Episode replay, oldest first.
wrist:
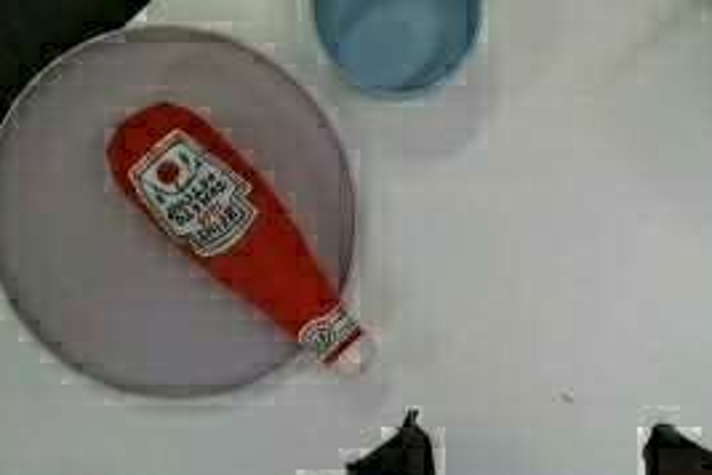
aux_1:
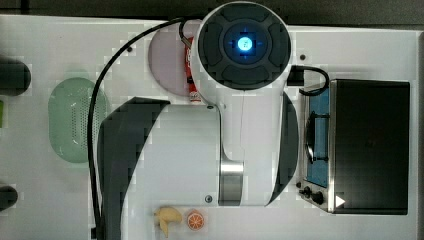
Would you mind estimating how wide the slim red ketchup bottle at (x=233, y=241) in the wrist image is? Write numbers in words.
sixty-two millimetres
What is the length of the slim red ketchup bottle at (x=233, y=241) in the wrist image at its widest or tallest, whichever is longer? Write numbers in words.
two hundred fourteen millimetres
